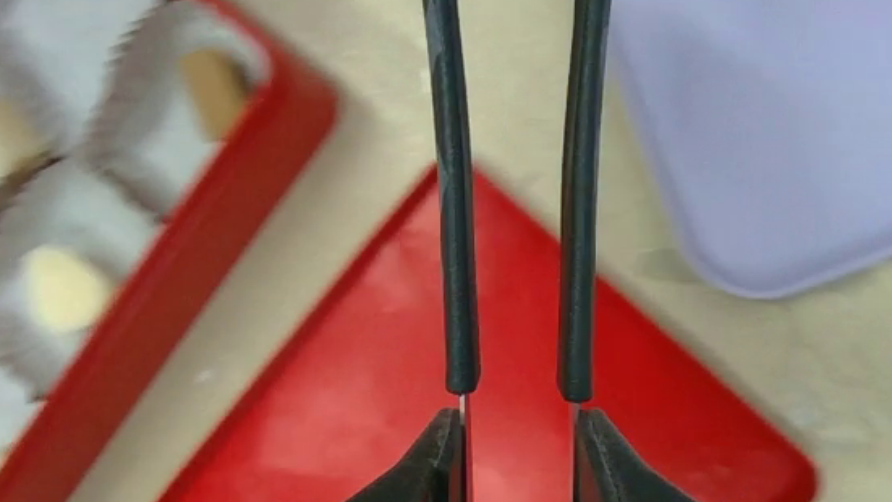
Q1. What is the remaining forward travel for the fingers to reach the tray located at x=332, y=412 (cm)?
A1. Something like 7.9 cm.

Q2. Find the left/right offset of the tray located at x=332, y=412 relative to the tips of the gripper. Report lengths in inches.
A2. That's 3.1 in left.

